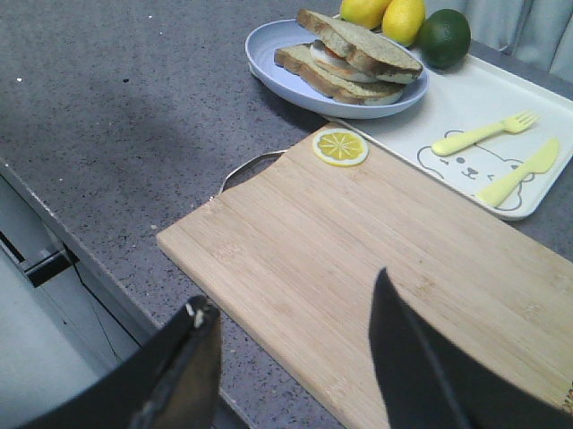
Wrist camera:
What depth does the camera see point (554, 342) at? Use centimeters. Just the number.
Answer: 32.9
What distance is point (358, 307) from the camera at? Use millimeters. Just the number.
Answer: 335
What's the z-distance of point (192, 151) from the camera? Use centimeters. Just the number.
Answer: 46.0
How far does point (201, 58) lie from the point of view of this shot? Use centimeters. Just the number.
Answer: 58.4
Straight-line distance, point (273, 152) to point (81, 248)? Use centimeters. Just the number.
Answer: 20.3
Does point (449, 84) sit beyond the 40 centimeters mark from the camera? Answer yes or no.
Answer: yes
